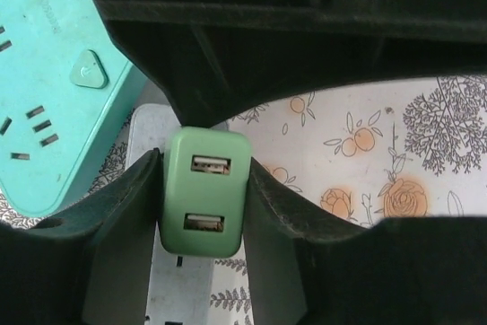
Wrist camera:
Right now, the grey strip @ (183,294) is 5.8 cm from the gripper tips.
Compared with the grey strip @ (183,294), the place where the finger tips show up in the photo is higher.
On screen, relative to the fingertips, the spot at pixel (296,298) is lower.
